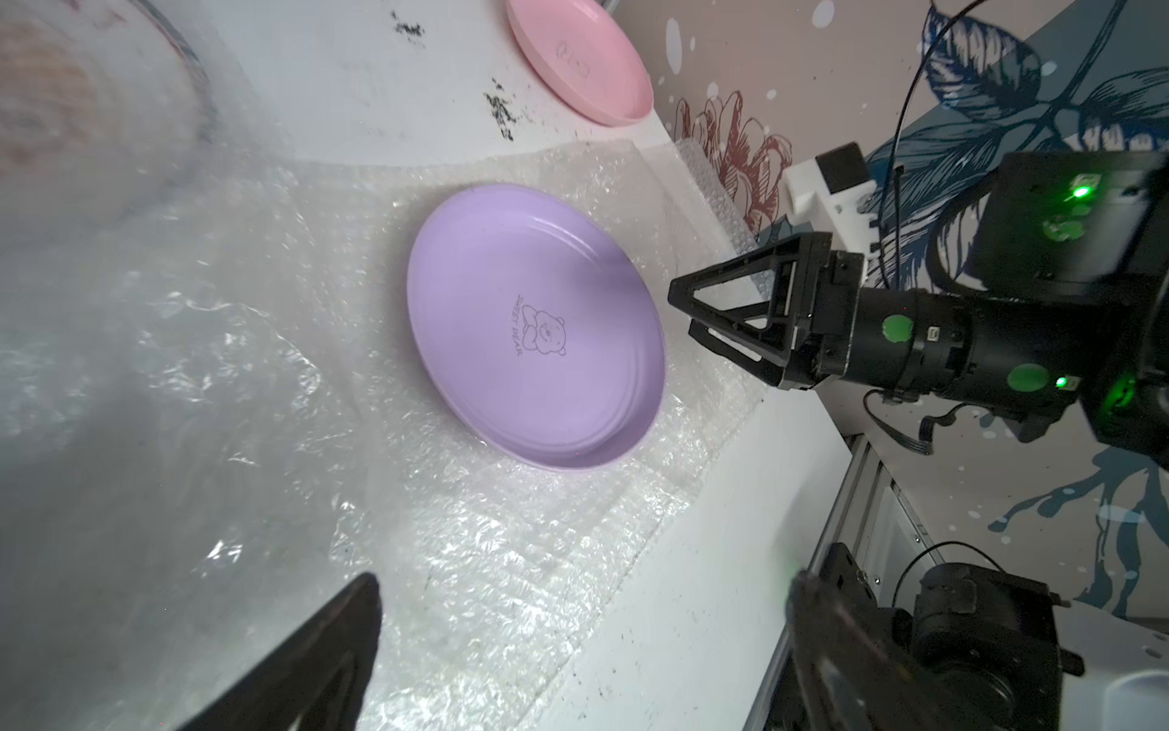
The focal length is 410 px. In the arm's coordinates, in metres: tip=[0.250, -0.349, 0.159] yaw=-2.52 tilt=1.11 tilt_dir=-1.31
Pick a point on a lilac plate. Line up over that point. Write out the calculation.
Lilac plate: at (534, 328)
Spot straight below the gripper: (407, 600)
Error right in the image ~ 0.053 m
Error up in the image ~ 0.162 m
Image right, in the arm's axes = (cos(yaw), sin(yaw)) = (cos(-2.52), sin(-2.52)) = (-0.813, -0.582)
Image up, in the arm's axes = (-sin(yaw), cos(yaw)) = (0.582, -0.813)
Move = error right * image right + error up * image up = 0.053 * (-0.813, -0.582) + 0.162 * (0.582, -0.813) = (0.051, -0.163) m
Target = tip + move = (0.250, -0.349) + (0.051, -0.163) = (0.301, -0.512) m
Distance to move = sqrt(0.051**2 + (-0.163)**2) = 0.171 m
Lined up before moving (within 0.02 m)? 0.171 >= 0.02, so no
